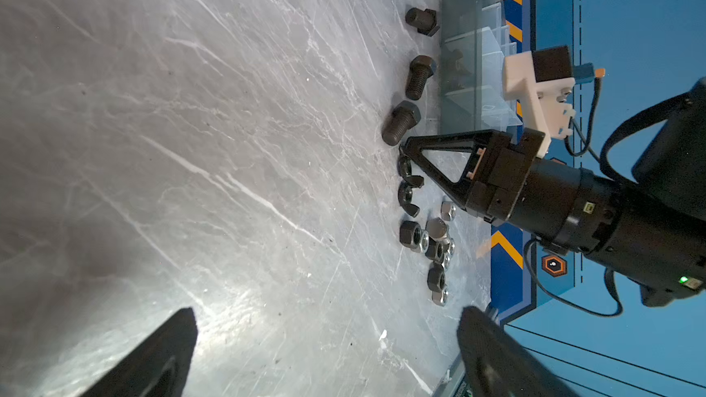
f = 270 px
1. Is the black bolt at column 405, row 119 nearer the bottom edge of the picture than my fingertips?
No.
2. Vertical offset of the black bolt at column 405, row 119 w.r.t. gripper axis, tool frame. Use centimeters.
Move 1.0 centimeters up.
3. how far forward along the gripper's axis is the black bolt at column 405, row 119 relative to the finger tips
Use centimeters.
About 18.3 centimeters along the axis.
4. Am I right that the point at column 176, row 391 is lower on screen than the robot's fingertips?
Yes.
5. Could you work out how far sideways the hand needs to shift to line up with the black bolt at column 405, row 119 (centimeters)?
7.3 centimeters to the right, roughly.
